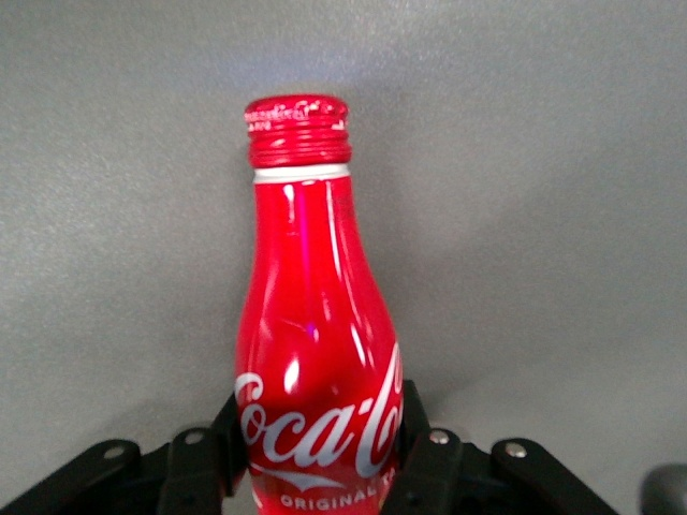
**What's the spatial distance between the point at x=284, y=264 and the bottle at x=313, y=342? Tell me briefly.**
Estimated: 2.3 centimeters.

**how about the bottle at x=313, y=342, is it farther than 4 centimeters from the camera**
Yes.

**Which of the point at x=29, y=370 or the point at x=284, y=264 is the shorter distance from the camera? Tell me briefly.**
That's the point at x=284, y=264.

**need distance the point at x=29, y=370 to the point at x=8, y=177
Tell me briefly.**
That's roughly 6.8 centimeters.

